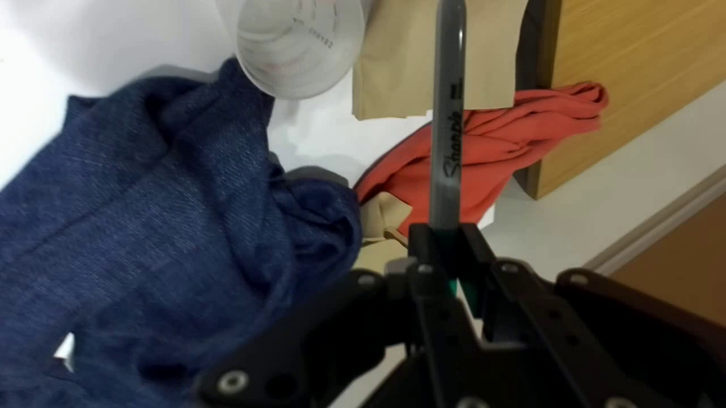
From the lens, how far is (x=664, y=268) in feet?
2.359

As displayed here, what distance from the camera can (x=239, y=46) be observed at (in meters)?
0.294

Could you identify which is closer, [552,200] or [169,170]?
[169,170]

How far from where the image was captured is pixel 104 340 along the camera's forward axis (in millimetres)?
416

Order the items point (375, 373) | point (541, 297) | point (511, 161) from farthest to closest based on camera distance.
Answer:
point (375, 373)
point (511, 161)
point (541, 297)

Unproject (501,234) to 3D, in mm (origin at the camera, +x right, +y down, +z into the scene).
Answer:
(275, 57, 847)

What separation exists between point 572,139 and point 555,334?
32.07 inches

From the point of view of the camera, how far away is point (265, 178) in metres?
0.419

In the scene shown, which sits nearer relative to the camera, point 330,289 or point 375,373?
point 330,289

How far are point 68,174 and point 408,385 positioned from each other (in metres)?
0.362

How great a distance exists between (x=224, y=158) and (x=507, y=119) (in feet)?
1.218

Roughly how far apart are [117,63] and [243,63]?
12.4 cm

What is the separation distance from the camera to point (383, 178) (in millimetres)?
557

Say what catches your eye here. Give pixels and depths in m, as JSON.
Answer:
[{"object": "green Sharpie pen", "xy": [447, 141], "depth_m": 0.157}]

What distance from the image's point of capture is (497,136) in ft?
1.822

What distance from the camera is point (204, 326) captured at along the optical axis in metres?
0.456

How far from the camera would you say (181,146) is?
14.85 inches

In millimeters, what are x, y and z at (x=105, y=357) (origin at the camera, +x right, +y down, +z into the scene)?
(-265, 154, 424)
